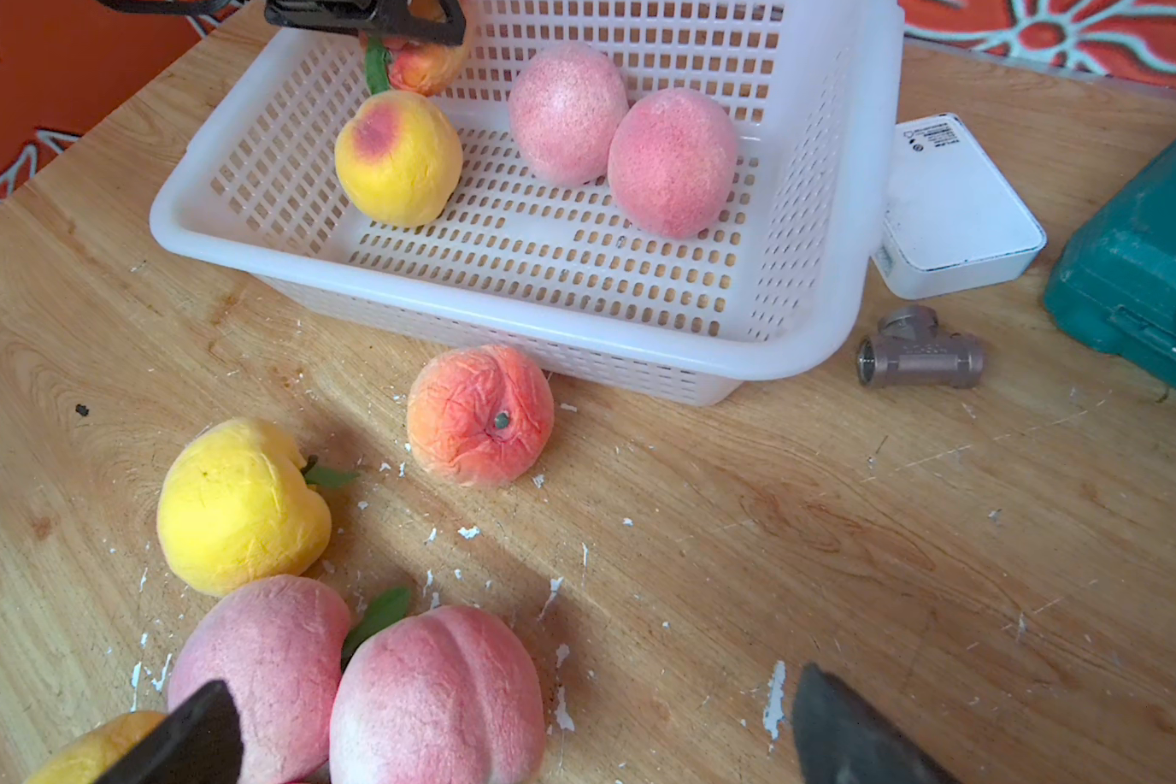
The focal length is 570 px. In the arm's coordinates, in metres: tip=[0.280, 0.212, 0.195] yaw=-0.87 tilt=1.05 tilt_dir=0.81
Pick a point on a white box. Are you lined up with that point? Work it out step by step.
White box: at (955, 207)
Where the gripper would land, going straight down: (599, 752)
Offset right in the image ≈ 0.212 m
Offset up in the image ≈ 0.236 m
Image right, in the arm's axes = (cos(yaw), sin(yaw)) = (cos(-0.87), sin(-0.87)) = (0.645, -0.764)
Image up, in the arm's axes = (-sin(yaw), cos(yaw)) = (0.764, 0.645)
Move = offset right · image right + offset up · image up = 0.212 · (0.645, -0.764) + 0.236 · (0.764, 0.645) = (0.317, -0.010) m
Target = tip + move = (0.280, 0.212) + (0.317, -0.010) = (0.597, 0.202) m
Length of the move = √(0.317² + (-0.010)²) = 0.317 m
Lined up (within 0.02 m)? 0.317 ≥ 0.02, so no
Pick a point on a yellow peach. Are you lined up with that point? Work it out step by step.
Yellow peach: at (398, 161)
Where the gripper would land, going straight down: (599, 752)
Offset right in the image ≈ -0.100 m
Offset up in the image ≈ 0.292 m
Image right, in the arm's axes = (cos(yaw), sin(yaw)) = (cos(-0.87), sin(-0.87)) = (0.645, -0.764)
Image up, in the arm's axes = (-sin(yaw), cos(yaw)) = (0.764, 0.645)
Move = offset right · image right + offset up · image up = -0.100 · (0.645, -0.764) + 0.292 · (0.764, 0.645) = (0.159, 0.265) m
Target = tip + move = (0.280, 0.212) + (0.159, 0.265) = (0.439, 0.477) m
Length of the move = √(0.159² + 0.265²) = 0.309 m
Lined up (within 0.02 m)? 0.309 ≥ 0.02, so no
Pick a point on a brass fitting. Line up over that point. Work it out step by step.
Brass fitting: at (918, 350)
Where the gripper would land, going straight down: (599, 752)
Offset right in the image ≈ 0.166 m
Offset up in the image ≈ 0.155 m
Image right, in the arm's axes = (cos(yaw), sin(yaw)) = (cos(-0.87), sin(-0.87)) = (0.645, -0.764)
Image up, in the arm's axes = (-sin(yaw), cos(yaw)) = (0.764, 0.645)
Move = offset right · image right + offset up · image up = 0.166 · (0.645, -0.764) + 0.155 · (0.764, 0.645) = (0.225, -0.027) m
Target = tip + move = (0.280, 0.212) + (0.225, -0.027) = (0.505, 0.185) m
Length of the move = √(0.225² + (-0.027)²) = 0.227 m
Lined up before the move (within 0.02 m)? 0.227 ≥ 0.02, so no
